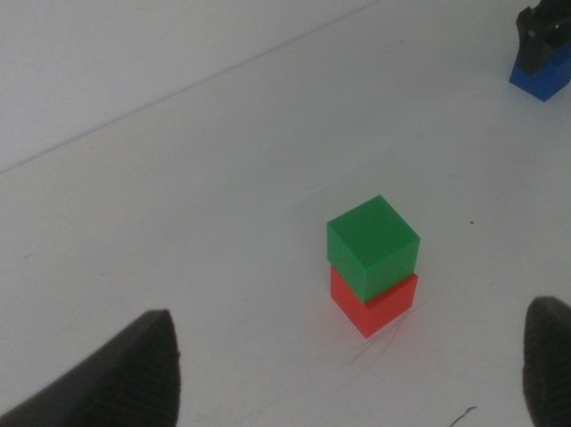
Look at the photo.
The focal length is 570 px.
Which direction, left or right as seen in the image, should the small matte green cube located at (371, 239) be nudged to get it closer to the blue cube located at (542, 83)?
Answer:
Right.
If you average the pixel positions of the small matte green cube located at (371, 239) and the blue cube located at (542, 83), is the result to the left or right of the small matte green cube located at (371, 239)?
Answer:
Right.
